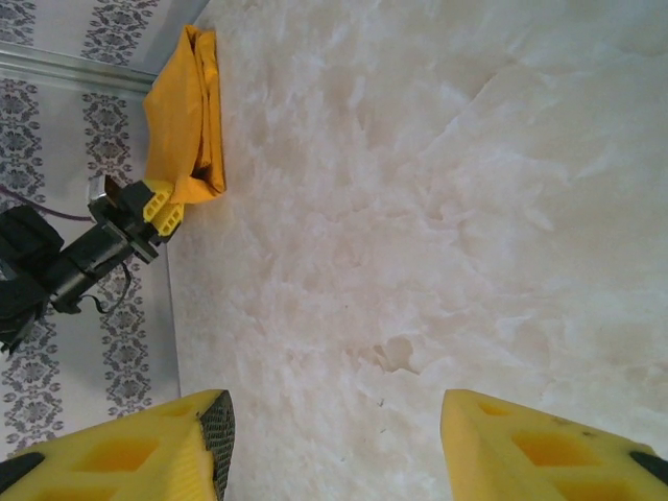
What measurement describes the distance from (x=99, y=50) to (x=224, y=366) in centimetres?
53.8

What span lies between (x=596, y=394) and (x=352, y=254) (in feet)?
0.62

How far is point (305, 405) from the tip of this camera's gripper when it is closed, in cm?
33.2

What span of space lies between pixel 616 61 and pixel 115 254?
1.709 ft

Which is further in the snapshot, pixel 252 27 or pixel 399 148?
pixel 252 27

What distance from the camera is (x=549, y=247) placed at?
8.47 inches

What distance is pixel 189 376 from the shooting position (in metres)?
0.66

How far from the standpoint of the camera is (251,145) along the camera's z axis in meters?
0.46

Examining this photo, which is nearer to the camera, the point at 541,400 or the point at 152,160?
the point at 541,400

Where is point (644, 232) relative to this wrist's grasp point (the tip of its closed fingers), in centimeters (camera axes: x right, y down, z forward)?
(13.9, -4.6, 8.9)

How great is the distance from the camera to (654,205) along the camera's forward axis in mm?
179

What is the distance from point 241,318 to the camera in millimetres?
500

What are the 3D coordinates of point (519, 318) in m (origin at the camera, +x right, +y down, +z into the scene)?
(0.104, 0.036, 0.230)

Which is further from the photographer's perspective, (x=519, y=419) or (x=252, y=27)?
(x=252, y=27)

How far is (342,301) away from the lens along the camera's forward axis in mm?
347

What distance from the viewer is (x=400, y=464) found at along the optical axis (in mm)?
308

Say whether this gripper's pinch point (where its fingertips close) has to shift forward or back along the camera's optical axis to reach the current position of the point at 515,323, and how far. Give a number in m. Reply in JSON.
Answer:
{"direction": "forward", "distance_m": 0.139}

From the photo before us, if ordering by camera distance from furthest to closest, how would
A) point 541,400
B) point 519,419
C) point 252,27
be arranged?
1. point 252,27
2. point 541,400
3. point 519,419

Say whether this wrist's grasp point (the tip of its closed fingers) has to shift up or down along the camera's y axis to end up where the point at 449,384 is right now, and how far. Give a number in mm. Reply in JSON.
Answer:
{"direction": "down", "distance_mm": 50}

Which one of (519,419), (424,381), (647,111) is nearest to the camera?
(519,419)

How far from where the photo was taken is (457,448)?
0.08 metres

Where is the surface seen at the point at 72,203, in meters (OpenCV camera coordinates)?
(-0.434, -0.086, 0.675)

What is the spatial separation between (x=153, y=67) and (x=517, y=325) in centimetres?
73.1

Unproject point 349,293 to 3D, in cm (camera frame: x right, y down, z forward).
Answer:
(1.2, 3.2, 34.0)

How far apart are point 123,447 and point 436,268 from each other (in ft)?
0.74

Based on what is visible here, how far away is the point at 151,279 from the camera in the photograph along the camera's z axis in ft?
2.43

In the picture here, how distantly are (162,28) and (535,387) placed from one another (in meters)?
0.68
